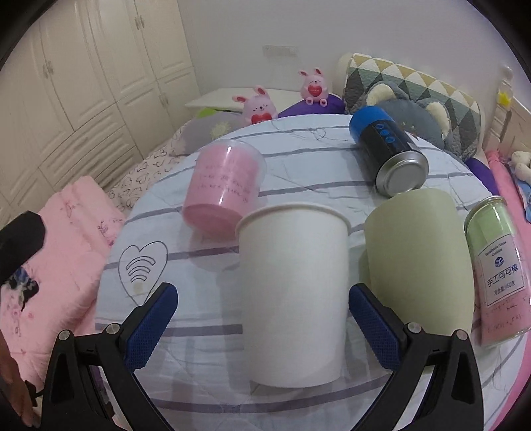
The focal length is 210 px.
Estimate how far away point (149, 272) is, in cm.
16.2
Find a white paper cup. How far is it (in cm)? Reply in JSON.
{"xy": [294, 295], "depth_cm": 8.8}
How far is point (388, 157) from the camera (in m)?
0.155
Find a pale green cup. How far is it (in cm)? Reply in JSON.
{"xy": [418, 262], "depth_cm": 8.1}
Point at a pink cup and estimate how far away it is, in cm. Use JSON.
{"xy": [222, 191], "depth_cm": 14.7}
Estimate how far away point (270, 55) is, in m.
0.969
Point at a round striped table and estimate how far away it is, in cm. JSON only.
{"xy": [299, 159], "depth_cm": 23.4}
